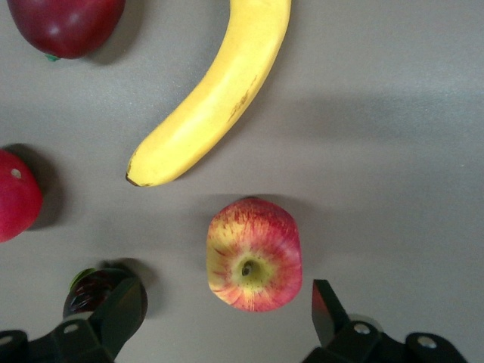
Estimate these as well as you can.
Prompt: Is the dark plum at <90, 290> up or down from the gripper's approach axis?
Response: down

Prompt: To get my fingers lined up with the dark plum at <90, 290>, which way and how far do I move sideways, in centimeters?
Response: left by 10.5

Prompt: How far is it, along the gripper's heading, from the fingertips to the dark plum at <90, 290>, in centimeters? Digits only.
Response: 5.2

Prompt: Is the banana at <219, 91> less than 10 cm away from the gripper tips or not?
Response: Nope.

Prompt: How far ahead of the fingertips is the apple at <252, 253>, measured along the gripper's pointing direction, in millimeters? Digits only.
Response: 17

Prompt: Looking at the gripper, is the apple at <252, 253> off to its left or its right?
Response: right

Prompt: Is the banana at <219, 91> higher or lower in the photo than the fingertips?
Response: Higher.

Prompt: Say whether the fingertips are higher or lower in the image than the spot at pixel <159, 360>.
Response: Higher.

